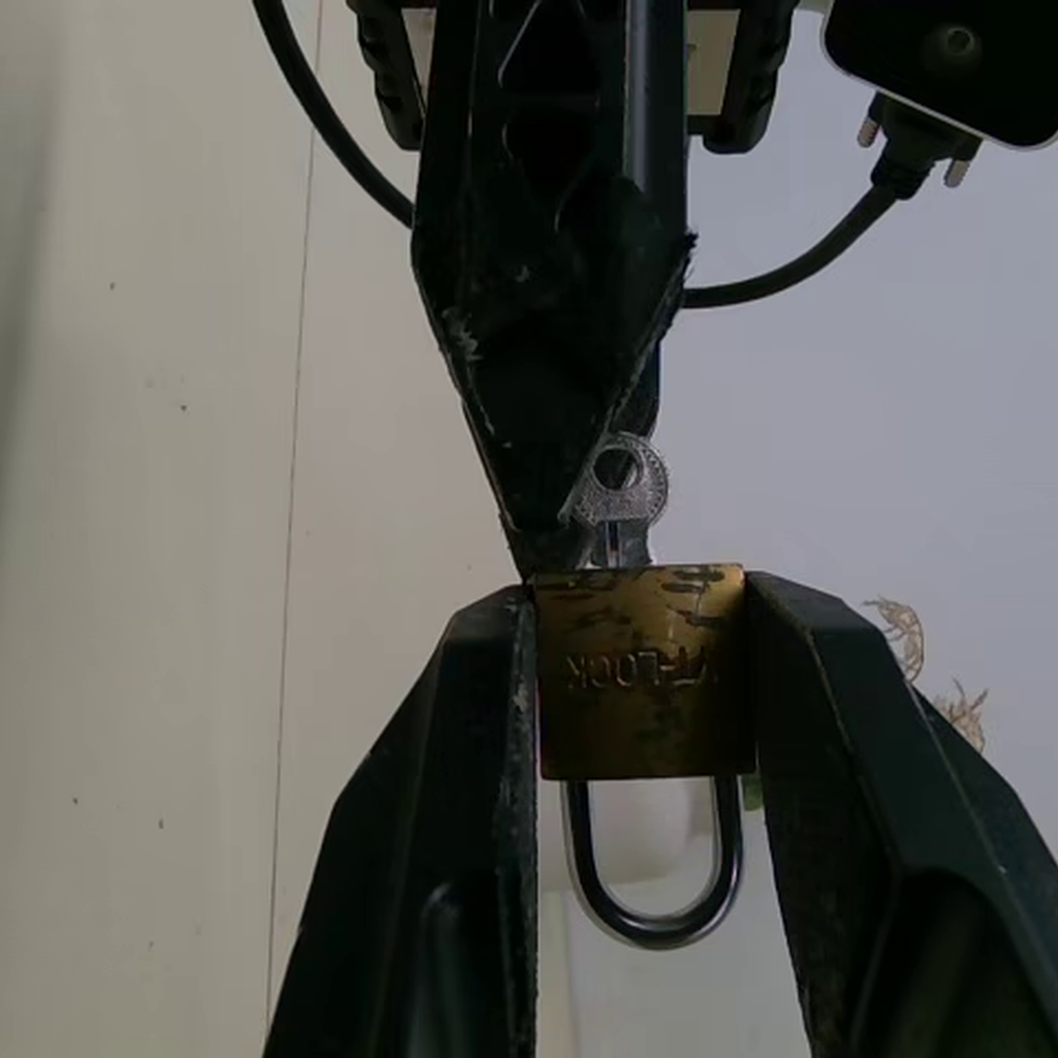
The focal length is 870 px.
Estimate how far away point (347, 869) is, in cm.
6.3
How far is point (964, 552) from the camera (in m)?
0.606
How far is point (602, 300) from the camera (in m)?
0.086
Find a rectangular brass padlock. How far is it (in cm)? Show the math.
Location: (640, 644)
Edges: (637, 569), (648, 776)
Span in pixels = √((648 - 637)² + (776 - 569)²) = 207 px
Real span ≈ 2.3 cm
Distance = focal length · real span / span in pixels = 870 · 2.3 / 207 = 9.7 cm
